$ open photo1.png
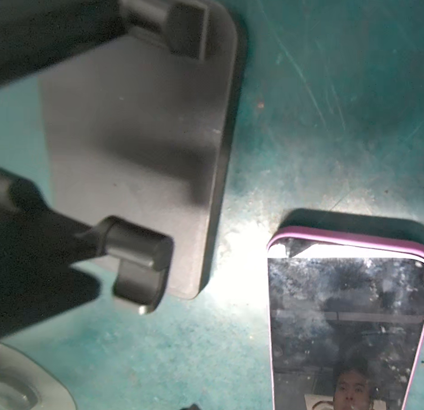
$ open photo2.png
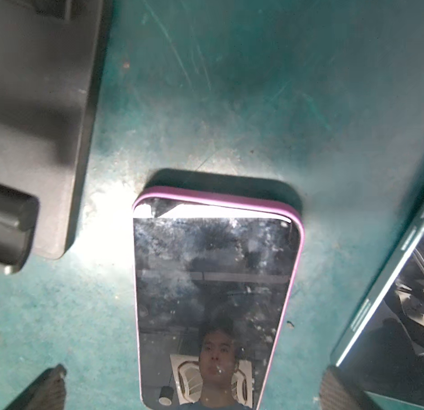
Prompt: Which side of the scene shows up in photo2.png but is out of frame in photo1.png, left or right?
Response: right

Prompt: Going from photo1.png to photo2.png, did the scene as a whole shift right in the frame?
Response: no

